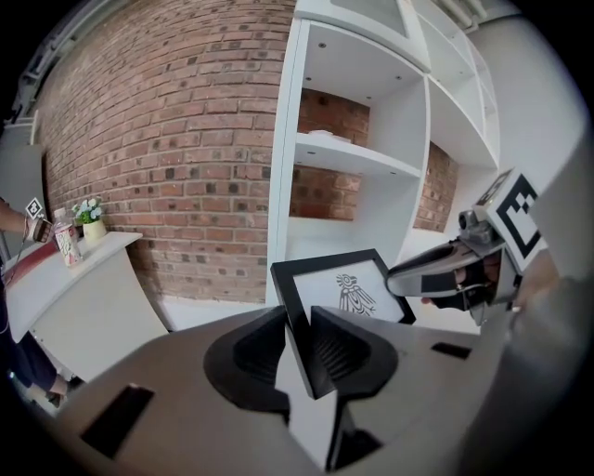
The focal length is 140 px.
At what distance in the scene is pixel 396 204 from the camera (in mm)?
284

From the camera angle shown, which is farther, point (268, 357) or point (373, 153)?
point (373, 153)

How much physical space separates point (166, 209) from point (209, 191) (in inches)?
8.31

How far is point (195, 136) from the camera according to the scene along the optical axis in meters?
0.365

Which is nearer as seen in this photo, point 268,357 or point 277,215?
point 268,357

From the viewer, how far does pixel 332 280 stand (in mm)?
126

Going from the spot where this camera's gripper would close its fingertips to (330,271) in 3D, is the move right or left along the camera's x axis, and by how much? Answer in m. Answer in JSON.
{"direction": "right", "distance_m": 0.025}

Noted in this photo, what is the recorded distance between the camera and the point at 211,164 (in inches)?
16.31

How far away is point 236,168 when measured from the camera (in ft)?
1.435

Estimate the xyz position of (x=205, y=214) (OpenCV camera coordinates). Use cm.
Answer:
(-34.6, -8.5, 47.5)

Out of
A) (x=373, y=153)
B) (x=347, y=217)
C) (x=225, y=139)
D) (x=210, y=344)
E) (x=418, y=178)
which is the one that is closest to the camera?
(x=210, y=344)

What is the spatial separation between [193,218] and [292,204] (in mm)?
392

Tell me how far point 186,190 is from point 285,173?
0.470 meters

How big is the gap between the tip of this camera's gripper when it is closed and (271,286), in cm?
15.5

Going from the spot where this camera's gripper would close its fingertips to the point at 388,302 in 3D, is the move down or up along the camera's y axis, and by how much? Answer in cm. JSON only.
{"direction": "down", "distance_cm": 2.2}

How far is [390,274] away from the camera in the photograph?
14.9 centimetres

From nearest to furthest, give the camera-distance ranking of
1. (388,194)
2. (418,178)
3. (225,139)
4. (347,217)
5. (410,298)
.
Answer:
(418,178)
(410,298)
(388,194)
(225,139)
(347,217)

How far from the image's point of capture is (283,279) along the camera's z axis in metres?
0.117

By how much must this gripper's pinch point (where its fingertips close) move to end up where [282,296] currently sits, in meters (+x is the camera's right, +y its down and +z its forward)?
(-0.020, -0.004, 0.000)

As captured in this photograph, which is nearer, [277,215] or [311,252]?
[277,215]

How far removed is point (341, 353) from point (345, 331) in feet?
0.057

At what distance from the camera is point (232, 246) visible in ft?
1.778

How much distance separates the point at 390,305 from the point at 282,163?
0.227 meters

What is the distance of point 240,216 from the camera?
1.647ft

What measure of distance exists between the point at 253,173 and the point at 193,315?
784 mm

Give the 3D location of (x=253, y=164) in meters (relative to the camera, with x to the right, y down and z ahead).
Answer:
(-0.147, -0.251, 0.442)

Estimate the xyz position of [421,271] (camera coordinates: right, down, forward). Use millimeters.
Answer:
(126, 35, 111)
